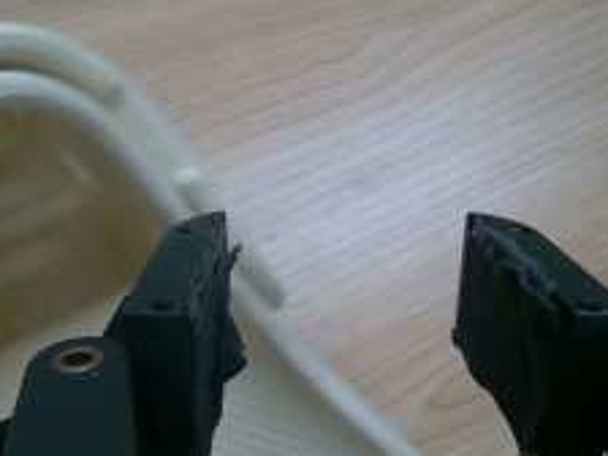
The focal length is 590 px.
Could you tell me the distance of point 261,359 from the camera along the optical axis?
18.3 centimetres

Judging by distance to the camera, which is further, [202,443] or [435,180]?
[435,180]

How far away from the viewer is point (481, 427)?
188mm

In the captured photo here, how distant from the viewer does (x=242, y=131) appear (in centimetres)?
21.2

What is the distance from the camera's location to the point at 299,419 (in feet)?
0.586

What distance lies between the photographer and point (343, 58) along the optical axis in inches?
9.11

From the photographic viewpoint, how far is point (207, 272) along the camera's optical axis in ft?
0.289

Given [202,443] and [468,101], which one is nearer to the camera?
[202,443]

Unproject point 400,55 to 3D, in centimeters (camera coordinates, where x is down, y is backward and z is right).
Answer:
(-6.8, -23.7, 3.8)

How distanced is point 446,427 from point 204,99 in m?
0.139

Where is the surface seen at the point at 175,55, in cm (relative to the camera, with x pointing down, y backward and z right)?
(-6.3, -21.9, -4.8)

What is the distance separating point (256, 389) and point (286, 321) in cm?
2.4

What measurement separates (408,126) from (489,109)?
0.036 meters

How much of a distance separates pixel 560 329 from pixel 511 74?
0.192 metres

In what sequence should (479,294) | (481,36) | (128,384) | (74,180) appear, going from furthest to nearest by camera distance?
1. (481,36)
2. (74,180)
3. (479,294)
4. (128,384)

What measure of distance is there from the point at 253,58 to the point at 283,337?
10.6 cm

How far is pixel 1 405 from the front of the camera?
0.165 metres

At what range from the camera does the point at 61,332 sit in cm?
17.5

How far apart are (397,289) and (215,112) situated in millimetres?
90

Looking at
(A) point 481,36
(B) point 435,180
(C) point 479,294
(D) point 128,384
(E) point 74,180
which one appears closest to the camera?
(D) point 128,384

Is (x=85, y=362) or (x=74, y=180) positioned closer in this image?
(x=85, y=362)

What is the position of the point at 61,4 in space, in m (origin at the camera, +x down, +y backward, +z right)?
(-0.083, -0.218, -0.090)

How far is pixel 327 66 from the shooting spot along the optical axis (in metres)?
0.229
